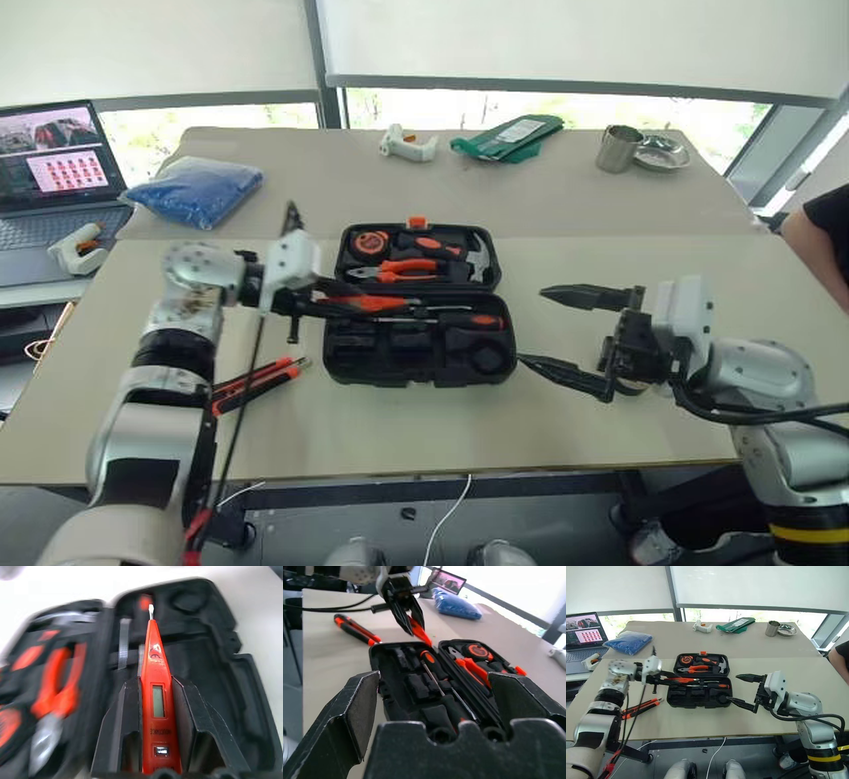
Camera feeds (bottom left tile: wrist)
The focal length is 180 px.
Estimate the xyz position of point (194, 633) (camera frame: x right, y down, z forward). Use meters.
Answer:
(0.061, -0.047, 0.199)

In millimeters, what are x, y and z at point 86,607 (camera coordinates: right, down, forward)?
(-83, -102, 263)

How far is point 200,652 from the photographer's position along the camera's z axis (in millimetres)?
185

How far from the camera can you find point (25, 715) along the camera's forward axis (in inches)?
6.74

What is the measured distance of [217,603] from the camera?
0.205 meters

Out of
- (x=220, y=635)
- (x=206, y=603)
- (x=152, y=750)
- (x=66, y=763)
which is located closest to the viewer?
(x=152, y=750)

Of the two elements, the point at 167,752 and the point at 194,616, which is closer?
the point at 167,752

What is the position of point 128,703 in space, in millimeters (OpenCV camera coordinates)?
(-5, 12, 70)

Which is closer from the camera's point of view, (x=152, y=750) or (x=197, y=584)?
(x=152, y=750)

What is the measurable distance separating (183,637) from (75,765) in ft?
0.542

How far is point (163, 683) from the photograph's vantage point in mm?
86

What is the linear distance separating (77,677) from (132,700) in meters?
0.131

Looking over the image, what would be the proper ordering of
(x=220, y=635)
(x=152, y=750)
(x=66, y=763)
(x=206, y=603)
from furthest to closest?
(x=206, y=603)
(x=220, y=635)
(x=66, y=763)
(x=152, y=750)

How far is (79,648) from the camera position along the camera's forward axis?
21.5 cm

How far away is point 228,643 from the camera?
166 millimetres

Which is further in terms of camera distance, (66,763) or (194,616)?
(194,616)

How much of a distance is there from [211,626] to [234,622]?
2.3 centimetres

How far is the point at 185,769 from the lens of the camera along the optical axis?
0.214 ft

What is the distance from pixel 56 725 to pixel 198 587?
0.787 feet

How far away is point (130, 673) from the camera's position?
0.179 meters

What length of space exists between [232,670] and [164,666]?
0.307 ft

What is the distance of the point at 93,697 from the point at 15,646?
163 millimetres

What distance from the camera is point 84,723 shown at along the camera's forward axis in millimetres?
151
